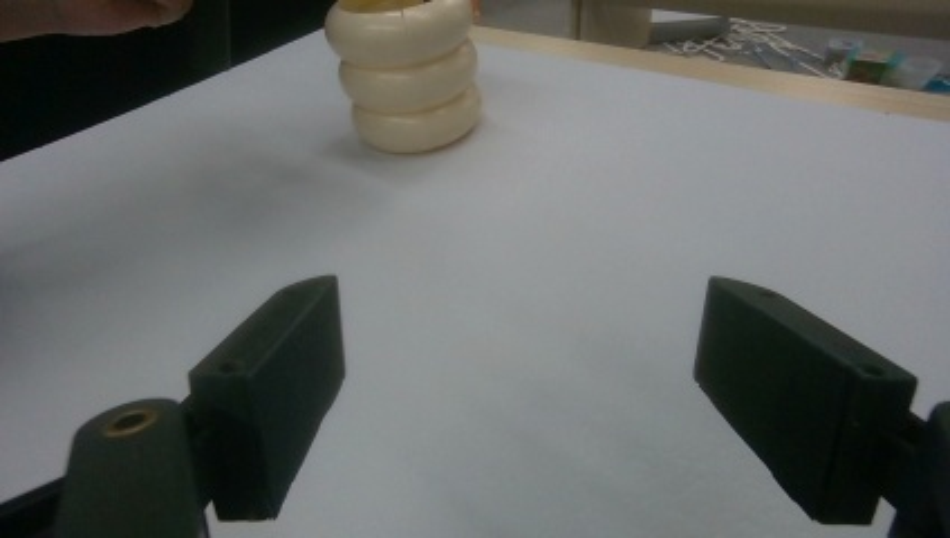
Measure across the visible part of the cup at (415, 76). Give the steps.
True span: about 9.8 cm
Edge pixels: (339, 76), (476, 76)
Apparent span = 476 - 339 = 137 px
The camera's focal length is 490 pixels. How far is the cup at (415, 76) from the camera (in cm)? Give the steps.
Depth = focal length * true span / apparent span = 490 * 9.8 / 137 = 35.1 cm
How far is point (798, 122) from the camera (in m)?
0.35
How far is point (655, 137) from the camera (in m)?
0.35
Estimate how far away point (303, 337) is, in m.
0.08
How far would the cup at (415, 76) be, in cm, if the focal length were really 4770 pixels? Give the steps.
Depth = focal length * true span / apparent span = 4770 * 9.8 / 137 = 341.2 cm
